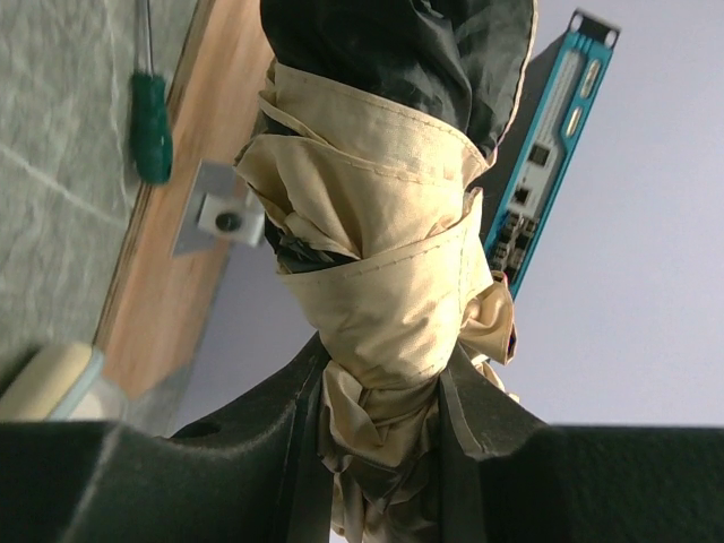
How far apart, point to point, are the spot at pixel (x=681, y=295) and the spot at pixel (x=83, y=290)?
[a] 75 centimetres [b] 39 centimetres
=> a
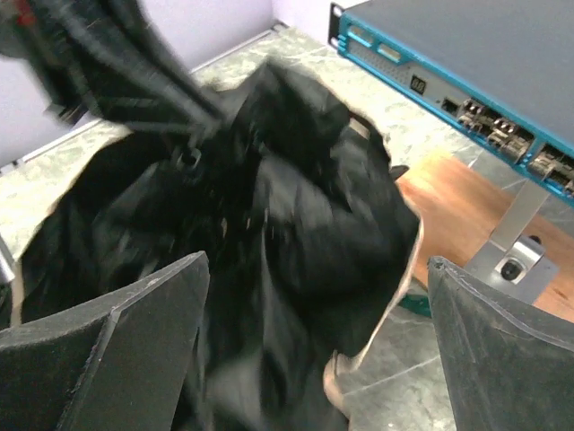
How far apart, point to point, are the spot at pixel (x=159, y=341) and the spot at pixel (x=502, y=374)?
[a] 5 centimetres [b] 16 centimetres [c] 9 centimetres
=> c
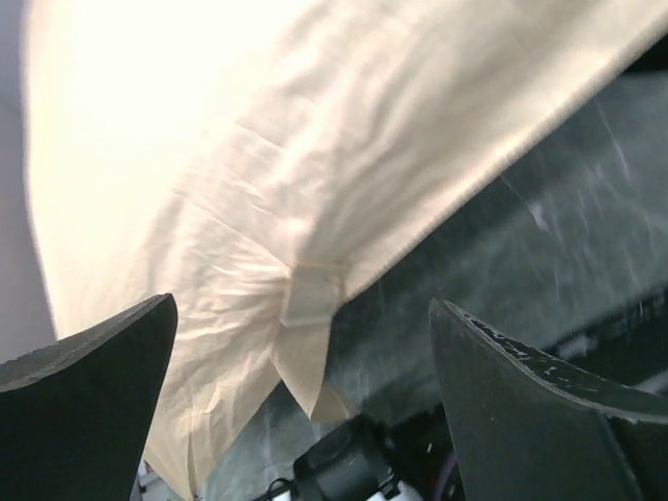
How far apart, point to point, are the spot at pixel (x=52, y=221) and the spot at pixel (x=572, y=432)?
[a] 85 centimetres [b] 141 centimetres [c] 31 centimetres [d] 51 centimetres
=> c
